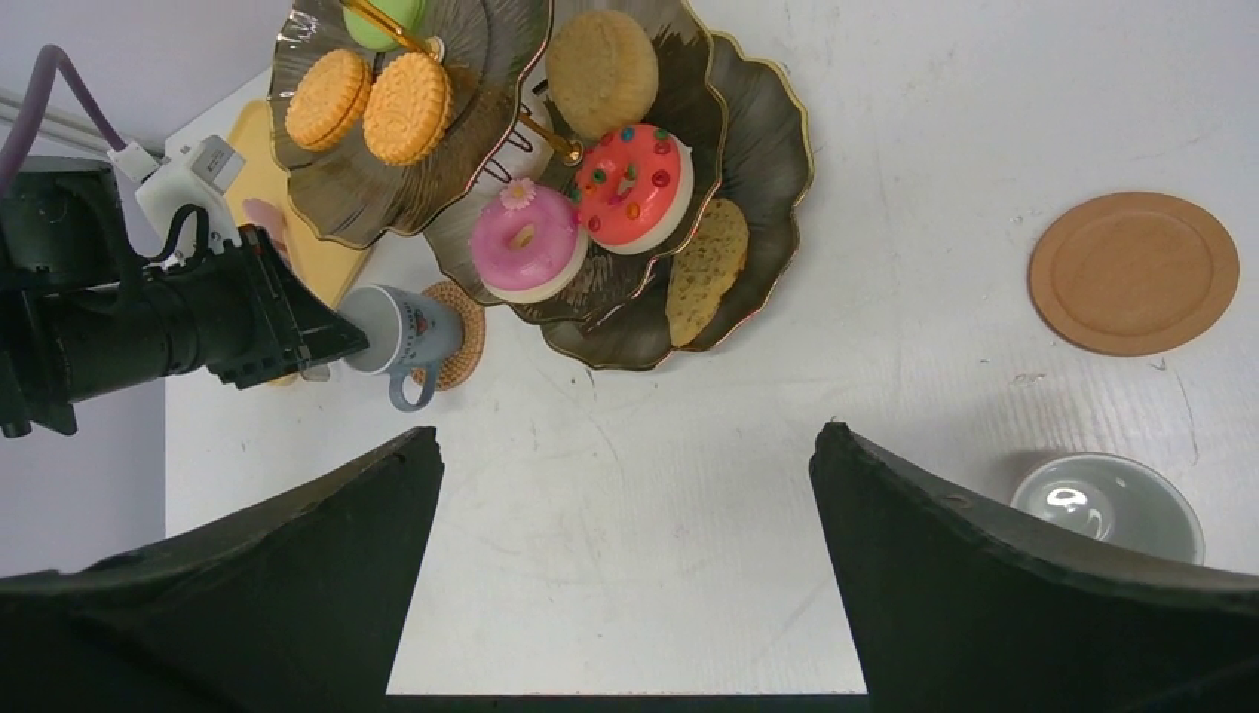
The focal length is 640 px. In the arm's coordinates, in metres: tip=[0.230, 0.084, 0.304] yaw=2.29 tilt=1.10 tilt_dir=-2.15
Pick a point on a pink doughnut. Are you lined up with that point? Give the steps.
Pink doughnut: at (636, 177)
Spot straight below the gripper: (848, 452)
Offset right in the image ≈ -0.071 m
Offset up in the image ≈ 0.138 m
Image right, in the arm's axes = (cos(yaw), sin(yaw)) = (cos(2.29), sin(2.29)) = (-0.659, 0.752)
Image up, in the arm's axes = (-sin(yaw), cos(yaw)) = (-0.752, -0.659)
Move = offset right × image right + offset up × image up = -0.071 × (-0.659, 0.752) + 0.138 × (-0.752, -0.659) = (-0.057, -0.144) m
Target = tip + move = (0.230, 0.084) + (-0.057, -0.144) = (0.173, -0.060) m
Length of the move = √((-0.057)² + (-0.144)²) = 0.155 m
Lined up (within 0.02 m)? 0.155 ≥ 0.02, so no
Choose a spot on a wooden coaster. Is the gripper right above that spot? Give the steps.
Wooden coaster: at (1135, 259)
Spot straight below the gripper: (848, 452)
Offset right in the image ≈ 0.155 m
Offset up in the image ≈ 0.101 m
Image right, in the arm's axes = (cos(yaw), sin(yaw)) = (cos(2.29), sin(2.29)) = (-0.659, 0.752)
Image up, in the arm's axes = (-sin(yaw), cos(yaw)) = (-0.752, -0.659)
Move = offset right × image right + offset up × image up = 0.155 × (-0.659, 0.752) + 0.101 × (-0.752, -0.659) = (-0.178, 0.050) m
Target = tip + move = (0.230, 0.084) + (-0.178, 0.050) = (0.052, 0.134) m
Length of the move = √((-0.178)² + 0.050²) = 0.185 m
Lined up (within 0.02 m)? 0.185 ≥ 0.02, so no
